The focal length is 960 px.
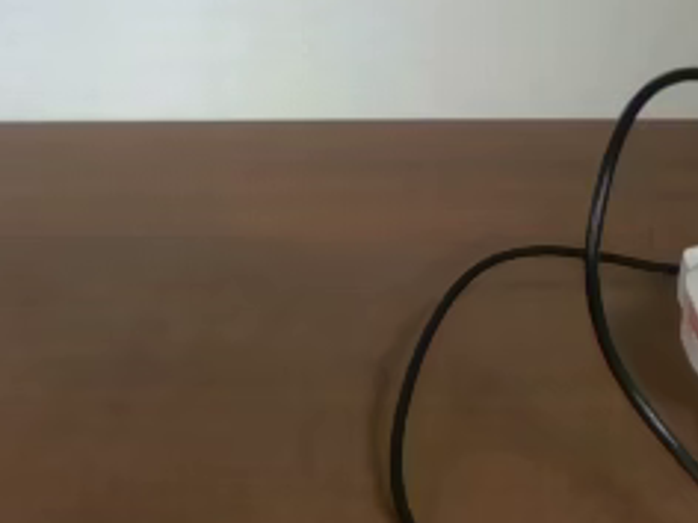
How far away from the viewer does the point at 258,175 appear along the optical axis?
555 millimetres

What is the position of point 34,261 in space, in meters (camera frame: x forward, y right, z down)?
(0.484, -0.154, 0.000)

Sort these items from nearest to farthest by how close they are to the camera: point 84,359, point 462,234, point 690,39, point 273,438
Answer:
point 273,438 < point 84,359 < point 462,234 < point 690,39

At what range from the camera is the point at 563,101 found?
1.991ft

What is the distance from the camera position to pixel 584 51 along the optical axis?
589 mm

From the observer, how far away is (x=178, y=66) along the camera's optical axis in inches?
24.16

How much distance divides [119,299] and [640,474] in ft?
0.802

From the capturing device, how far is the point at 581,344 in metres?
0.405

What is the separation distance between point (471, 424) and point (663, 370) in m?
0.087

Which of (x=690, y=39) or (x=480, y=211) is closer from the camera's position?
(x=480, y=211)

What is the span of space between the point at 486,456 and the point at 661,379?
3.37 inches

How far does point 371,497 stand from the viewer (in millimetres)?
337

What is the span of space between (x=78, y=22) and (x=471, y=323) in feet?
1.103

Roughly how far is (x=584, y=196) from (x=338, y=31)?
0.618ft

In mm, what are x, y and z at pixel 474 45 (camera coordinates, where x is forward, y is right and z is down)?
(592, 79, -135)

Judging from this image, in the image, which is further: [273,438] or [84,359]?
[84,359]

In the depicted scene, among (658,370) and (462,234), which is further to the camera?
(462,234)

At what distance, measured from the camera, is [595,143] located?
57.9 cm

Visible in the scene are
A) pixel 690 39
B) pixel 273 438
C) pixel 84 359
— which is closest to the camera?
pixel 273 438

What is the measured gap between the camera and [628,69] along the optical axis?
0.593 meters

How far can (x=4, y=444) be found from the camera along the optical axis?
0.370m

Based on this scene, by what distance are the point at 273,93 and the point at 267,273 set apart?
19.1cm

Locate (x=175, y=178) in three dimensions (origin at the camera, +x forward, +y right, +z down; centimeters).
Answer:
(55.6, -9.7, -4.8)
